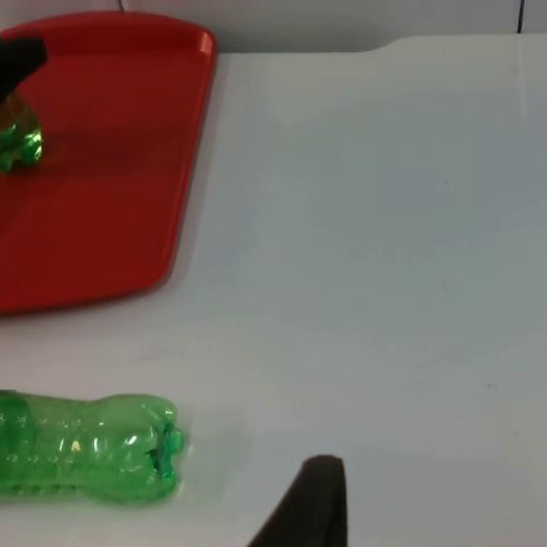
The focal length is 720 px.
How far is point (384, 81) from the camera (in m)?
0.681
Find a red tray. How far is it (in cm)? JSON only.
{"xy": [87, 221], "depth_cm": 57.2}
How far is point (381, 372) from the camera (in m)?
0.469
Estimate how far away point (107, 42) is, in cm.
72.3
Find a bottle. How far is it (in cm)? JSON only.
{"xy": [106, 449], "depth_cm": 39.7}
